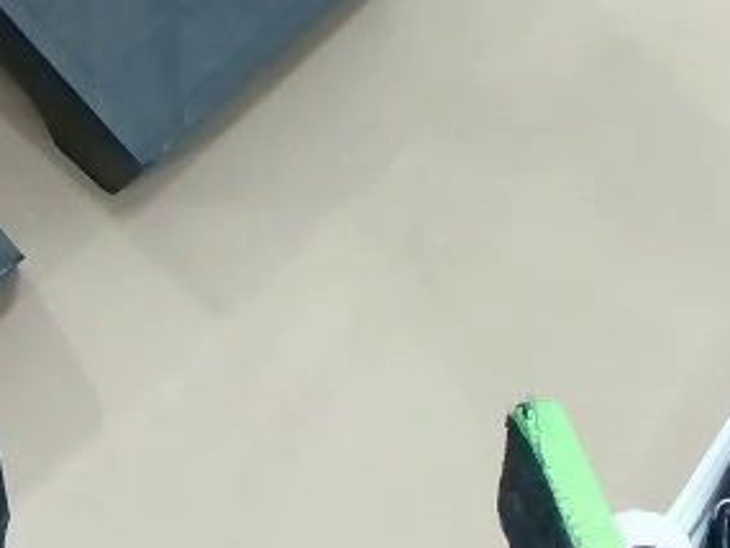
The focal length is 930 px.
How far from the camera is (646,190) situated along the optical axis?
1.676 ft

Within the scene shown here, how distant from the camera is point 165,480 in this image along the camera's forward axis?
0.410 metres

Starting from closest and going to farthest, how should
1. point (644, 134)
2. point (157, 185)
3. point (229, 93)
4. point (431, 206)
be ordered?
point (229, 93) < point (157, 185) < point (431, 206) < point (644, 134)

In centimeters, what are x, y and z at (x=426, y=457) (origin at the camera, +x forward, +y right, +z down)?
(44.2, 3.1, 8.8)

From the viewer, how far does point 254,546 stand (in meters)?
0.412

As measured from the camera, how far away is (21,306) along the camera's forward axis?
0.413 metres

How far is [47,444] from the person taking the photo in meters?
0.400

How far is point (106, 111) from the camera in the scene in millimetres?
378

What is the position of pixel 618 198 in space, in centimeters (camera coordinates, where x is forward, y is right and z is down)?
(50.5, 14.2, -3.9)

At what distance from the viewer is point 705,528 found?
0.615 meters

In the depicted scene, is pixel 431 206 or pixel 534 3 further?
pixel 534 3

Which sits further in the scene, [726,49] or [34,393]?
[726,49]

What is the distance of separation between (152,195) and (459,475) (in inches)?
7.94

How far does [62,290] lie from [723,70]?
41.4 cm

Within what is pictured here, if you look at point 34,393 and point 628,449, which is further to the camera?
point 628,449

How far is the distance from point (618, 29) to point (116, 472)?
0.380 m

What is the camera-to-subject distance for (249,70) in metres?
0.408

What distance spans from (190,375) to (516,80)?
0.792 feet

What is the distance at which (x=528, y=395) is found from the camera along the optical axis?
46.2cm

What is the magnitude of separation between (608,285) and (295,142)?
0.600 feet

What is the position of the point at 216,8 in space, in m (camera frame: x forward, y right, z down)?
(0.404, -0.066, -0.120)

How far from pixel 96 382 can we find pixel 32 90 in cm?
14.0

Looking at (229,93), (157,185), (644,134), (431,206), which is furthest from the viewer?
(644,134)
